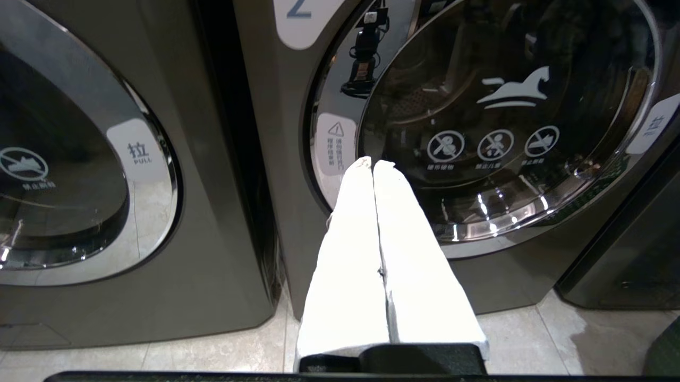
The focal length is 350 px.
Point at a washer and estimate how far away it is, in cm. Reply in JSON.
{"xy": [390, 80], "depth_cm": 43.5}
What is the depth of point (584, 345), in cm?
87.0
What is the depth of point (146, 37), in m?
0.38
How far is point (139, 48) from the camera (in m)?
0.39
